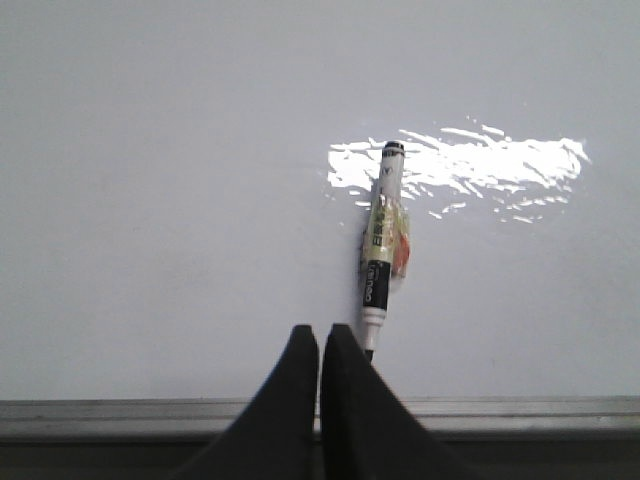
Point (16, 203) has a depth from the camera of 32 cm.
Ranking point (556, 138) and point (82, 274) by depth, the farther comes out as point (556, 138).
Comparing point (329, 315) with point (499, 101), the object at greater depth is point (499, 101).
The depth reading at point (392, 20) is 39 cm.
